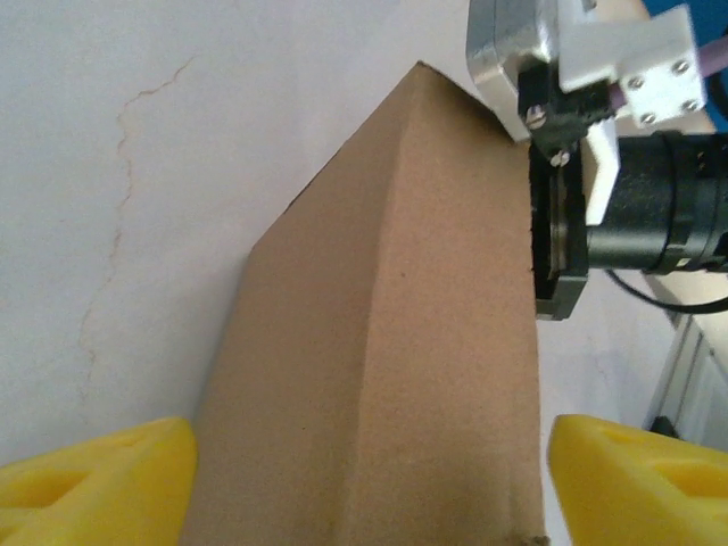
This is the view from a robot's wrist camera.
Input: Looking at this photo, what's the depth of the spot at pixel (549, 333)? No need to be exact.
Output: Approx. 43 centimeters.
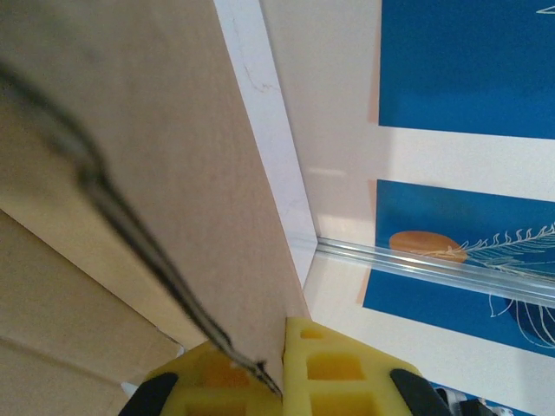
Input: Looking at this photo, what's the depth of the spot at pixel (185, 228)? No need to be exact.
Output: Approx. 5 centimeters.
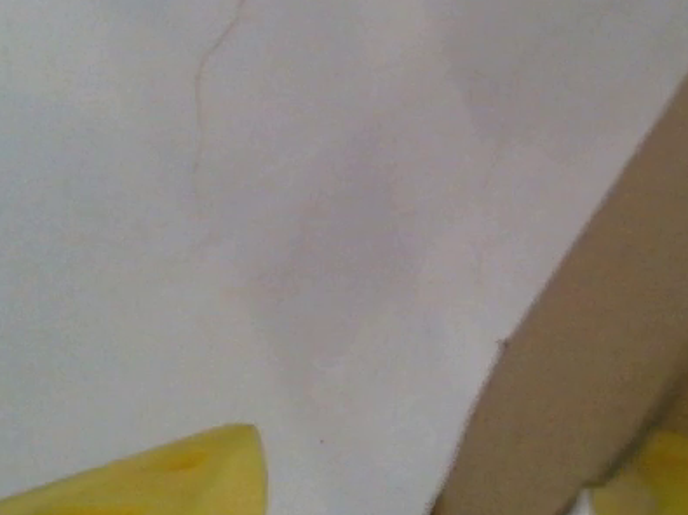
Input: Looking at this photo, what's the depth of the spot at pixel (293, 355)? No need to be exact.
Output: Approx. 33 centimeters.
